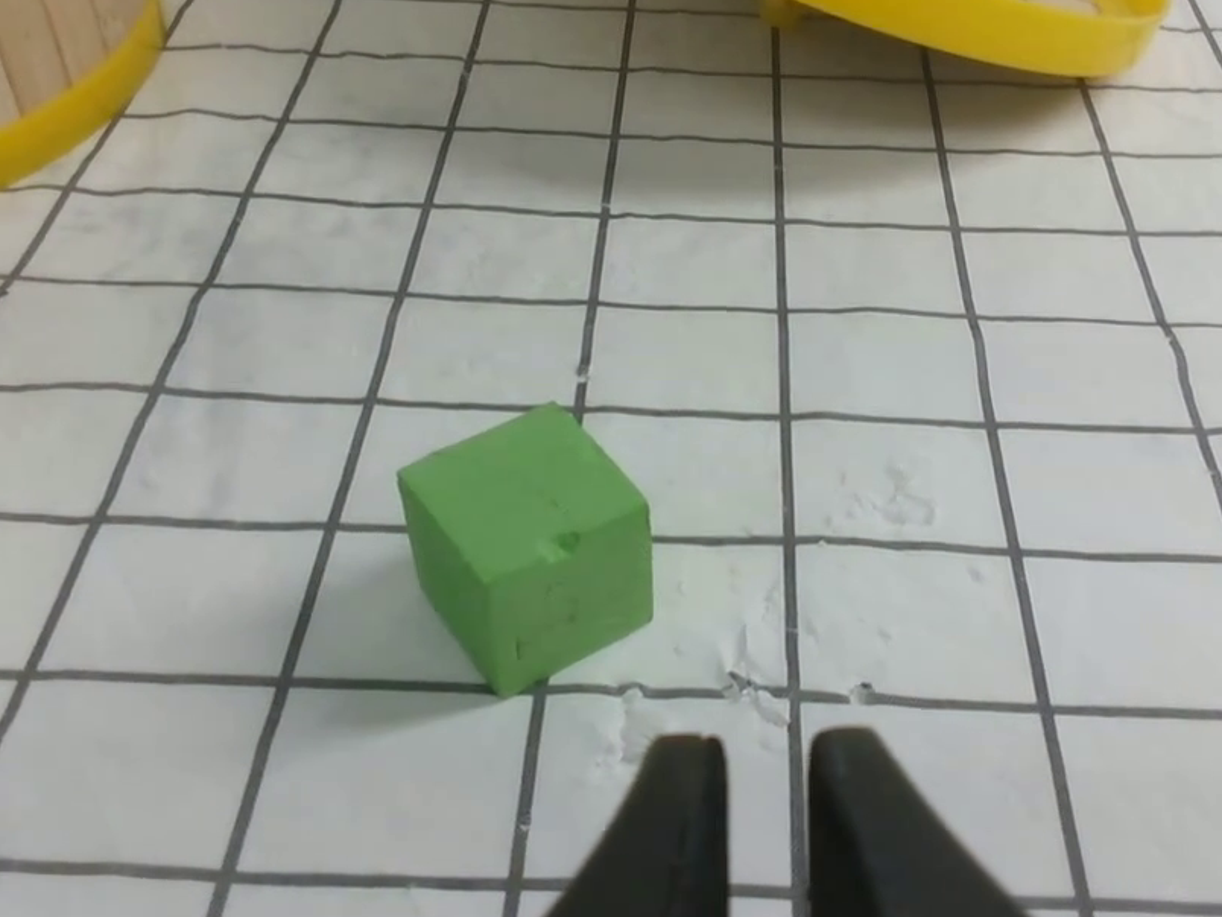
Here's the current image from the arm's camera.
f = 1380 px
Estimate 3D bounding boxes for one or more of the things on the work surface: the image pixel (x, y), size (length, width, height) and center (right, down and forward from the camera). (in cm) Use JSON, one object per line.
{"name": "green cube", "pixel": [529, 542], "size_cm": [3.6, 3.4, 3.6], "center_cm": [-1.6, 2.0, 26.3]}

